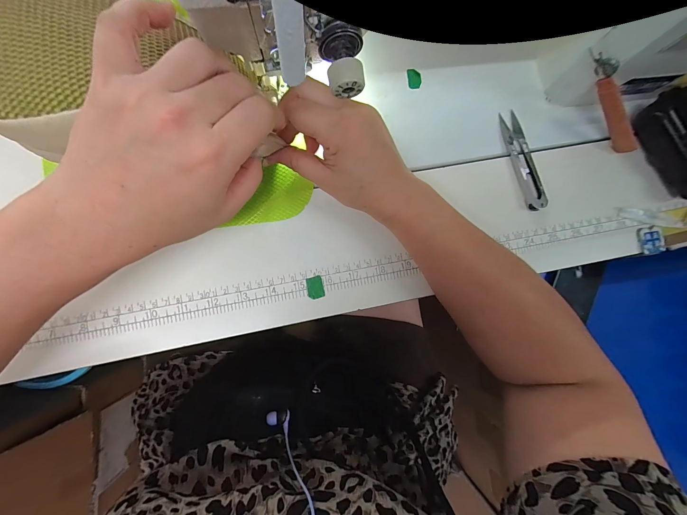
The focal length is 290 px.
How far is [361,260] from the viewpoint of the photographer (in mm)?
278

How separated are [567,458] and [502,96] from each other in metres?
0.316

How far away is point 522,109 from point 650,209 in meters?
0.173

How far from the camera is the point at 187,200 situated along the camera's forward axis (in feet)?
0.490

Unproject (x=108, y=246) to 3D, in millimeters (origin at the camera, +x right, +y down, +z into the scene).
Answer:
(-118, -5, 148)

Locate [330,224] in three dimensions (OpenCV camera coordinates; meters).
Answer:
(-0.012, -0.031, 0.278)

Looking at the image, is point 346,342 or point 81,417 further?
point 81,417

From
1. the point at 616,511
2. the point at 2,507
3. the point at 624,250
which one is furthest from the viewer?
the point at 2,507

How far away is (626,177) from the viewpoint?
309 millimetres

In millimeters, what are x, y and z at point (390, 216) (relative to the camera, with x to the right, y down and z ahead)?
(38, -33, 237)

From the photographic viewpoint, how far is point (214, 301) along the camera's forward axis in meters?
0.263

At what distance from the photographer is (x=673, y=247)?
309 millimetres

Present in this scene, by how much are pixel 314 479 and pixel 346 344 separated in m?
0.202

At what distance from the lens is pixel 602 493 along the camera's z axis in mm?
171

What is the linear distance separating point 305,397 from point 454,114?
324 millimetres

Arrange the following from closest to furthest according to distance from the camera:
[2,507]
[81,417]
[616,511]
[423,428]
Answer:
[616,511] < [423,428] < [2,507] < [81,417]

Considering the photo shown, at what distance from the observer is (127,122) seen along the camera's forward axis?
0.135 meters

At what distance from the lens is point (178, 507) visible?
7.81 inches

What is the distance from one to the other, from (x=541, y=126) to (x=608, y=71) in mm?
62

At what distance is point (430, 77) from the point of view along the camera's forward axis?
295 millimetres

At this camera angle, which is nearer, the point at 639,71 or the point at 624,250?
the point at 639,71

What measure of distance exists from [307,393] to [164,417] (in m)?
0.237

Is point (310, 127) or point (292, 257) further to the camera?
point (292, 257)
